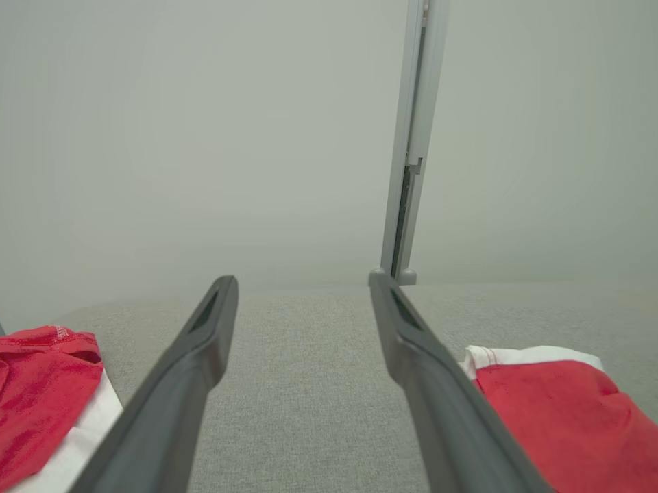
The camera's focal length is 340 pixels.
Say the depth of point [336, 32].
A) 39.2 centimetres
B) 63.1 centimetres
B)
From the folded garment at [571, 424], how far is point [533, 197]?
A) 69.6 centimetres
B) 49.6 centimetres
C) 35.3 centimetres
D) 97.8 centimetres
A)
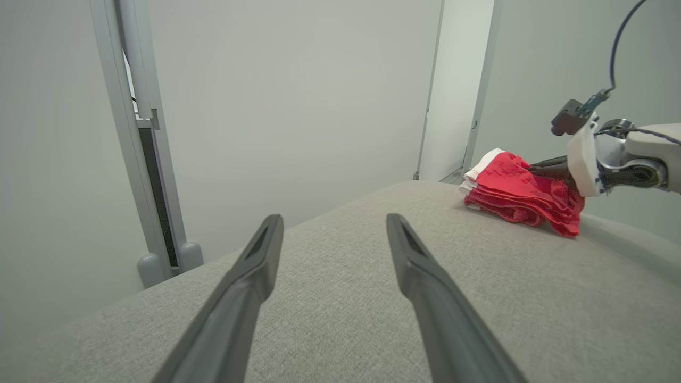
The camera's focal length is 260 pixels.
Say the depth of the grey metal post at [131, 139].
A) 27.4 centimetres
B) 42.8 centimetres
B)
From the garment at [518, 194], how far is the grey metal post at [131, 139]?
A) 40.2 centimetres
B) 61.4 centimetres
B)
